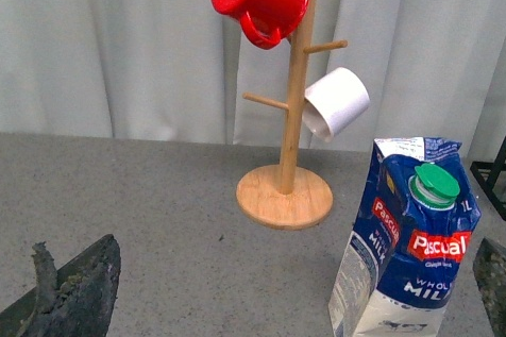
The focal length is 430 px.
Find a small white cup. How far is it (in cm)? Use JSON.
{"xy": [336, 98], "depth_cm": 49.7}
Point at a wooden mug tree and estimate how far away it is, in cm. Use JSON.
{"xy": [282, 196], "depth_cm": 57.0}
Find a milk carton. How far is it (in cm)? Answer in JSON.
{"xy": [419, 212], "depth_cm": 27.5}
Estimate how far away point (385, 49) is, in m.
0.60
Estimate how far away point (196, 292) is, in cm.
44.2
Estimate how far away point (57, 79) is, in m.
0.64
